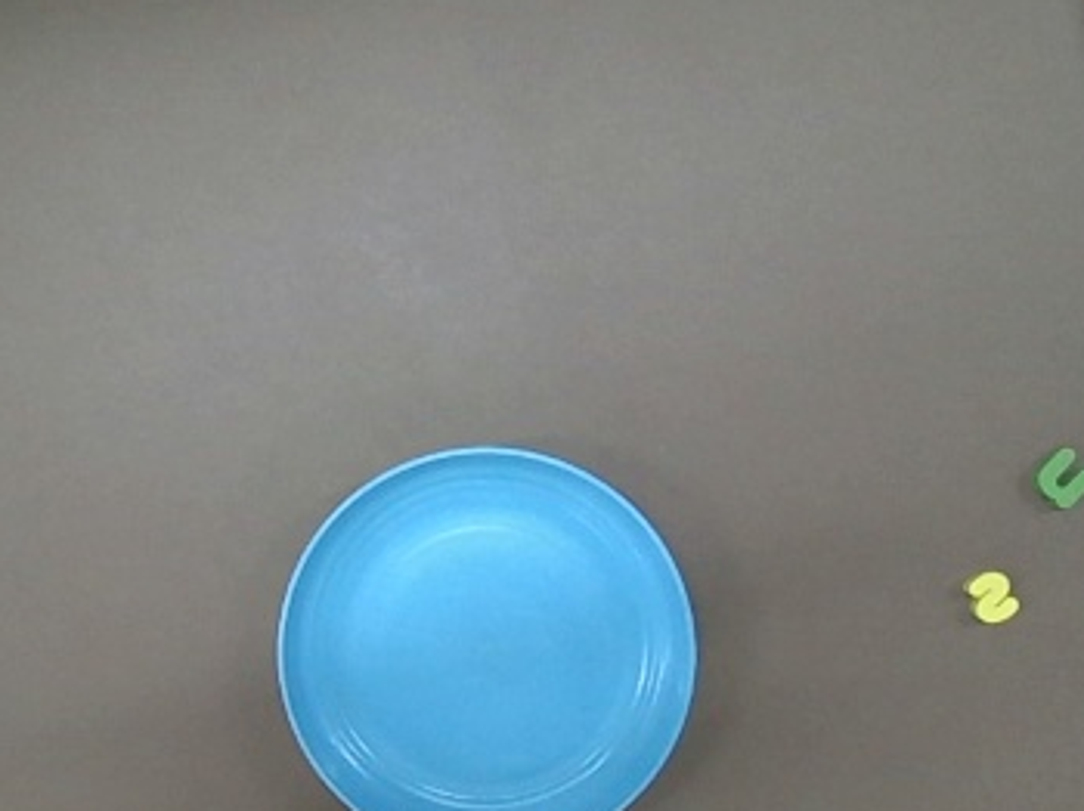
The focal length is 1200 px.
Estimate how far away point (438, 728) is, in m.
0.590
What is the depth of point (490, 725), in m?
0.589
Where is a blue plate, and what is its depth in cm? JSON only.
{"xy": [487, 636], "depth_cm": 58.7}
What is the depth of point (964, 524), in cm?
58.3
